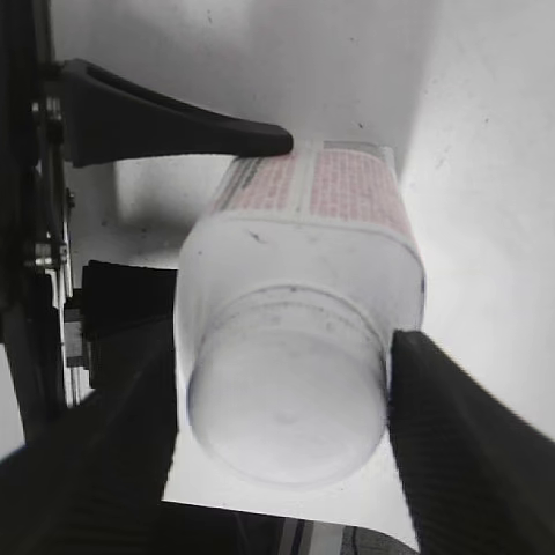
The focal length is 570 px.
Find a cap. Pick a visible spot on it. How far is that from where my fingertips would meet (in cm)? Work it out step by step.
Where the fingertips would meet: at (284, 375), depth: about 12.1 cm
Cap: at (287, 405), depth: about 10.4 cm
Ahead = object depth - fingertip depth = 10.4 - 12.1 = -1.7 cm
Right of the fingertips: about 0.1 cm
Down from the fingertips: about 0.2 cm
Straight-line distance = sqrt(ahead^2 + right^2 + down^2) = sqrt((-1.7)^2 + 0.1^2 + 0.2^2) = 1.7 cm
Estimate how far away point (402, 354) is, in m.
0.11
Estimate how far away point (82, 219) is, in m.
0.23
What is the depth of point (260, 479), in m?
0.11
